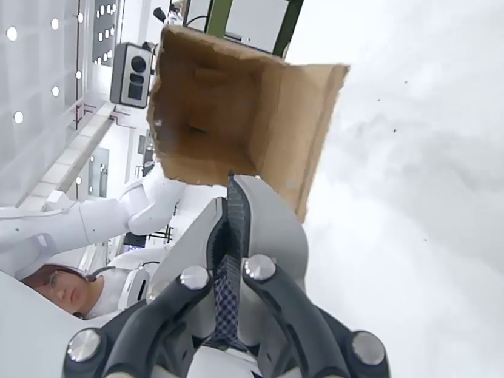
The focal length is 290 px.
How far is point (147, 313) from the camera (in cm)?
7.6
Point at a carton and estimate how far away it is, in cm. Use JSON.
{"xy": [208, 113], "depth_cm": 22.8}
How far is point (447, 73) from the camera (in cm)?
25.4
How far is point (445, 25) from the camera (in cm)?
25.9
